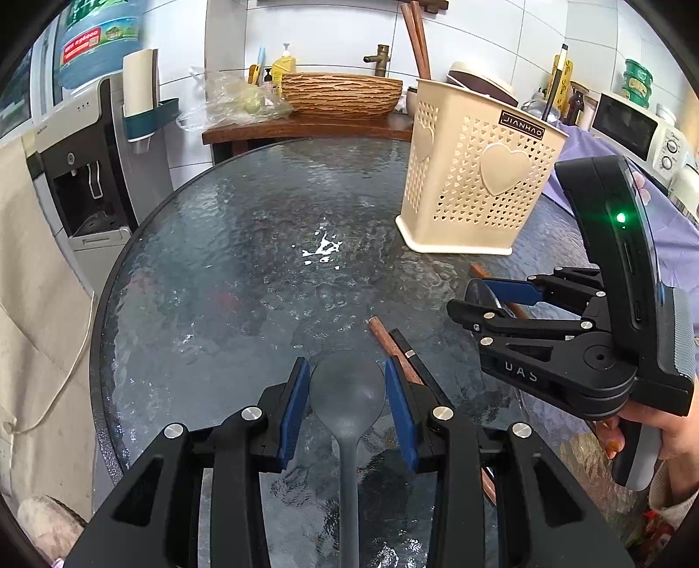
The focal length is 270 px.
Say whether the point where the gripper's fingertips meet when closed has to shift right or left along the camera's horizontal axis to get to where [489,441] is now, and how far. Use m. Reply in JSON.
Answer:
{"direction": "right", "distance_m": 0.043}

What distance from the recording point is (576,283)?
5.29 inches

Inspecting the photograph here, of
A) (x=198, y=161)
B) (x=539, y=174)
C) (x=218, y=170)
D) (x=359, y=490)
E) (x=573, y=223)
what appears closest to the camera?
(x=359, y=490)

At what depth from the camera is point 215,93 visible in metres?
0.528

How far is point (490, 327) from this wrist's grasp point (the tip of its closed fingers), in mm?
82

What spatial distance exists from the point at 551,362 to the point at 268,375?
0.502 ft

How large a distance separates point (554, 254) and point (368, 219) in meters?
0.266

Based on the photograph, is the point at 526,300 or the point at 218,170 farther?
the point at 218,170

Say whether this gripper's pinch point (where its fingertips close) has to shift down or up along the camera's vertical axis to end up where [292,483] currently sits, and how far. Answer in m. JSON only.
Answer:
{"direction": "down", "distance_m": 0.064}

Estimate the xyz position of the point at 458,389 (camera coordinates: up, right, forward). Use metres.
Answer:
(-0.063, 0.071, 0.157)

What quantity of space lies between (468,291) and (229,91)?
0.801 m

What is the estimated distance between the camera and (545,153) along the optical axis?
16.9cm

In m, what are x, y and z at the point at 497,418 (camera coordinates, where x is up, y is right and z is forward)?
(-0.082, 0.097, 0.143)

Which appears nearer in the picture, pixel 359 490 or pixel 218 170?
pixel 359 490

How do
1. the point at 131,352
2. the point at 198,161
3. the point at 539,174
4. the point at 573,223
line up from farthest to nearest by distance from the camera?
1. the point at 198,161
2. the point at 573,223
3. the point at 539,174
4. the point at 131,352

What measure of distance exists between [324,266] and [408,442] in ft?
0.571

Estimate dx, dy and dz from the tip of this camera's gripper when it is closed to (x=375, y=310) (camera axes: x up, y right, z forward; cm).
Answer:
(2.2, 1.9, 6.7)

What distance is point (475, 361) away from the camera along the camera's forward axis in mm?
173

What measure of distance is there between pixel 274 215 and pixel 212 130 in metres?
0.564

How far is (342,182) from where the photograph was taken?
0.344m

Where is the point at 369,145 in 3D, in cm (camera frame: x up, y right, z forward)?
(30.6, 4.2, 49.1)

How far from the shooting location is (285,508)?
102 millimetres

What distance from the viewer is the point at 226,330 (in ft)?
0.568

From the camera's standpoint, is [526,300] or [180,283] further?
[180,283]

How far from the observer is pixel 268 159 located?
39.8 centimetres

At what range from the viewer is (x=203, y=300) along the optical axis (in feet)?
0.617

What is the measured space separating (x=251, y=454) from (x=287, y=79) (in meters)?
0.865
